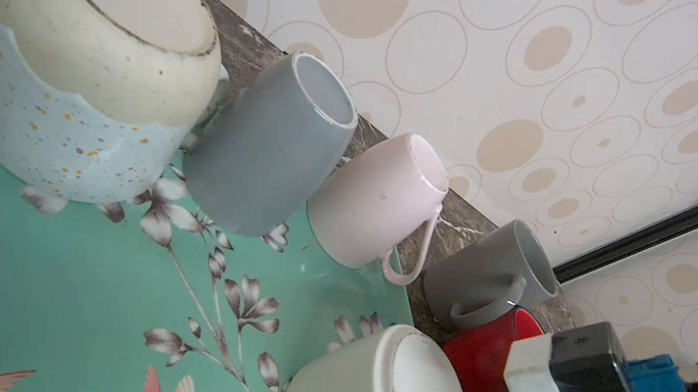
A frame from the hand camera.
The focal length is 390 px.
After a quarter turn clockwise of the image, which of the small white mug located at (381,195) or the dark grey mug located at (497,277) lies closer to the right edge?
The small white mug

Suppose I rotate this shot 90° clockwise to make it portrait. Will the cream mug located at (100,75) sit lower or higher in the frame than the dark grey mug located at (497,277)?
Higher

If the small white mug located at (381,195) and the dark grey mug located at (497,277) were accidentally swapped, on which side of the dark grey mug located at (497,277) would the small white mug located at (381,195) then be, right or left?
Right

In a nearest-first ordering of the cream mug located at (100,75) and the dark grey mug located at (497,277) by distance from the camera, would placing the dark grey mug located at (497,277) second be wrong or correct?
Correct

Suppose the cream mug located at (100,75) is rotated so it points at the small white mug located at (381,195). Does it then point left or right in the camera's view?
Right

